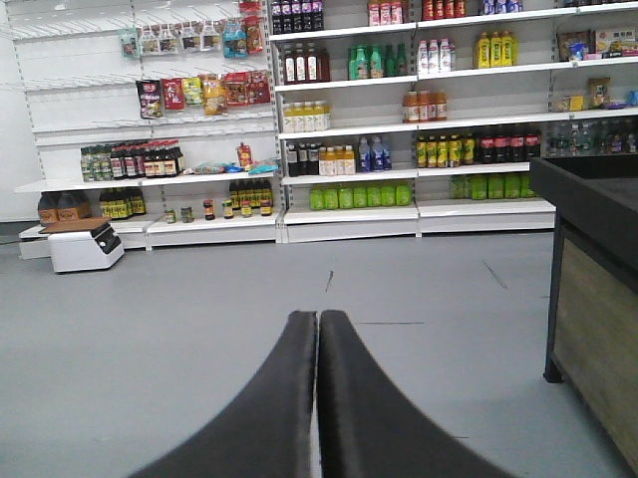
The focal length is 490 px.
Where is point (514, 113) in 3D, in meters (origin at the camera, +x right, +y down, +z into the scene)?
(1.322, -0.749, 3.291)

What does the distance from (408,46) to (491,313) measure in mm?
1896

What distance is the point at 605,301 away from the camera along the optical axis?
1.241 meters

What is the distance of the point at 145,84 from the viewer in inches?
133.67

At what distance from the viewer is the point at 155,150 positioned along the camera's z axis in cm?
329.4

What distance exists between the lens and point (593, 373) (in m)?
1.315

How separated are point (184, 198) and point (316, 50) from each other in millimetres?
1444

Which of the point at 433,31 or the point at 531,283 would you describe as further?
the point at 433,31

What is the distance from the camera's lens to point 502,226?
3130 millimetres

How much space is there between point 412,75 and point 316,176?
3.033ft

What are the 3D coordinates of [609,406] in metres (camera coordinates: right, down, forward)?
(0.728, 0.451, 1.231)

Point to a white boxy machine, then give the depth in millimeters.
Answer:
(86, 246), 3015 millimeters

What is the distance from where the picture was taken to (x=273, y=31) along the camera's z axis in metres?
3.060

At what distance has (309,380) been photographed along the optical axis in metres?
0.086

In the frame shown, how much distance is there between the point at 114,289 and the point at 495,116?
2.619m

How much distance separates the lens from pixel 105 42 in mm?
3382

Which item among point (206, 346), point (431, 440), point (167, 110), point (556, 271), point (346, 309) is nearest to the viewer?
point (431, 440)

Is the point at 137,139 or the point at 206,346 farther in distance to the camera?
the point at 137,139
